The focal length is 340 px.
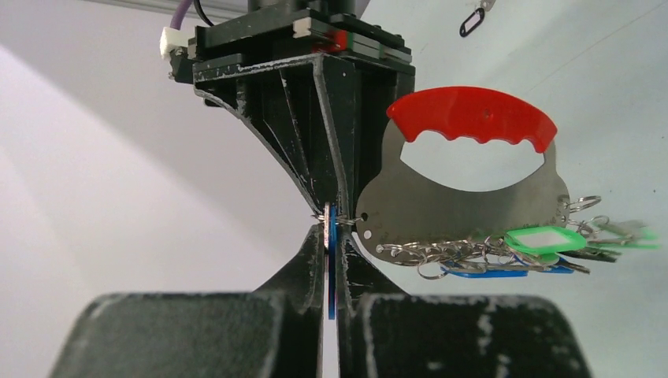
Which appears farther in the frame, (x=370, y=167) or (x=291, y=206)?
(x=291, y=206)

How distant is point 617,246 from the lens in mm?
307

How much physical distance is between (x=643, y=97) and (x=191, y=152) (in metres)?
0.70

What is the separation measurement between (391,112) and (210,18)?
82.4 cm

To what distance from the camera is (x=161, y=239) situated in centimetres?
64.2

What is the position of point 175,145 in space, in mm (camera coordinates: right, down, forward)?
(-334, -91, 698)

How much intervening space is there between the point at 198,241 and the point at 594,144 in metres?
0.64

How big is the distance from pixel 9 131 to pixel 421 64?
744mm

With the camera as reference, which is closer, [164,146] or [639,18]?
[639,18]

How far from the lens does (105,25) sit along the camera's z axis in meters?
0.72

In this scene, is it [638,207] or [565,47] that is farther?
[565,47]

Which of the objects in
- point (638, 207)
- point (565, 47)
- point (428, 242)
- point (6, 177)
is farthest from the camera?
point (6, 177)

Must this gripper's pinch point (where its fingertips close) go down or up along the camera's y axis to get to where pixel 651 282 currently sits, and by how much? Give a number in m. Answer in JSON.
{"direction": "down", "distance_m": 0.059}

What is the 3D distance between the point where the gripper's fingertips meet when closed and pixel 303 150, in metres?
0.04

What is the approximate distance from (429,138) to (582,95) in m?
0.25

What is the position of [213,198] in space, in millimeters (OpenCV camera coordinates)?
(-253, 18, 694)

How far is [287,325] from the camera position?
0.131 ft

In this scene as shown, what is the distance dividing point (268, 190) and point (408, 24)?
17.00 inches

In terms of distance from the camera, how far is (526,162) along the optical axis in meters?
0.39

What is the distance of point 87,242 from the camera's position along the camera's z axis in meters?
0.60

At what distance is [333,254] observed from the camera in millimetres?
108

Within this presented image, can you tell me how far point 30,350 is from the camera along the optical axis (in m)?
0.54

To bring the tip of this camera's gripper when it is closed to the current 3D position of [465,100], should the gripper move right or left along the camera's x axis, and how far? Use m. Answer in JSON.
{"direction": "right", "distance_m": 0.059}

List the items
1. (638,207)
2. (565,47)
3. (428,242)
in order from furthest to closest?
1. (565,47)
2. (638,207)
3. (428,242)

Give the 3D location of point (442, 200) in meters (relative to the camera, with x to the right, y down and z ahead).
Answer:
(0.048, 0.005, 0.154)

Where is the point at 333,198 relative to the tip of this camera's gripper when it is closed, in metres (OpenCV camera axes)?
(0.000, -0.015, 0.011)

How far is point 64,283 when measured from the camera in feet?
1.88
